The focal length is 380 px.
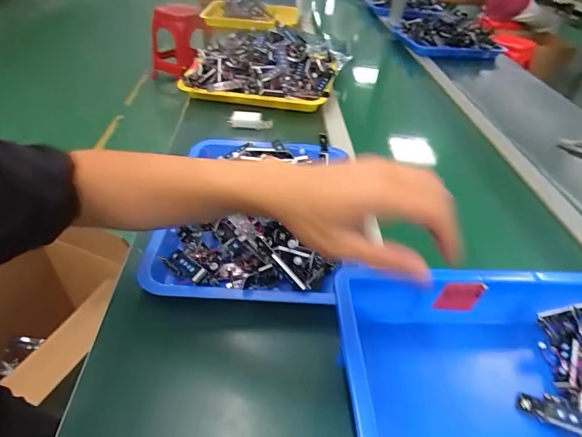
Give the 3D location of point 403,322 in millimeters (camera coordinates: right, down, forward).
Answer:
(124, 114, 416)

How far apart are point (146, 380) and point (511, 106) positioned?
3.826 feet

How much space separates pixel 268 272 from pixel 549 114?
984mm

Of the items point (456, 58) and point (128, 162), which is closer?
point (128, 162)

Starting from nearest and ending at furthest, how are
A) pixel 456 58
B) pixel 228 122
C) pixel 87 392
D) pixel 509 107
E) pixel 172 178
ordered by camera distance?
pixel 172 178 → pixel 87 392 → pixel 228 122 → pixel 509 107 → pixel 456 58

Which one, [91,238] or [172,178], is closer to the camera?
[172,178]

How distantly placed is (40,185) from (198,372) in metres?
0.31

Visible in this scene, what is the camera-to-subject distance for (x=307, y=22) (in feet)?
4.97

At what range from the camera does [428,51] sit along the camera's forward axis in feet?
3.99

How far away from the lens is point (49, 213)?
0.33 meters

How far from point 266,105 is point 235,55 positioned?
5.76 inches

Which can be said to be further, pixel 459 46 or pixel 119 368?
pixel 459 46

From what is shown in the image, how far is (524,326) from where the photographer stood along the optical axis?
42.5 centimetres

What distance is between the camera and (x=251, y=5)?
1.45 meters

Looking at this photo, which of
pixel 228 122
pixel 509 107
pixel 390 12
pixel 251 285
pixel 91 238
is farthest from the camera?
pixel 390 12

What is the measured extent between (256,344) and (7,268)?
2.545ft

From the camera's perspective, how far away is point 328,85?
2.743 feet

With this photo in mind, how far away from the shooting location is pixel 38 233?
334 mm

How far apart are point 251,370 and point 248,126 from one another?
1.540 feet

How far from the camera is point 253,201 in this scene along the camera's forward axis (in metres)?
0.29

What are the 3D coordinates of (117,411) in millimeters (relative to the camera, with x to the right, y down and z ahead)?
(-220, 245, 480)

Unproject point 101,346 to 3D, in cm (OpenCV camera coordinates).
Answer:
(-24.4, 16.4, 48.5)

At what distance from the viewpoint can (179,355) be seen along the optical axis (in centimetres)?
50.1
